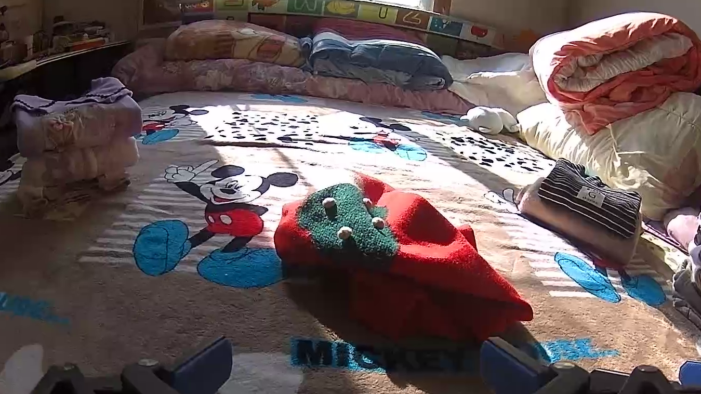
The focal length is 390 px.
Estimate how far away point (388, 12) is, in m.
1.562
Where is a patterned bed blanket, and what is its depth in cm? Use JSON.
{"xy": [150, 273], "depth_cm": 38.7}
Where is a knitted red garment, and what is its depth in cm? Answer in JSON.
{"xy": [419, 275], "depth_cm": 36.0}
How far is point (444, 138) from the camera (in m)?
1.015
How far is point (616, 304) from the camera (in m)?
0.449
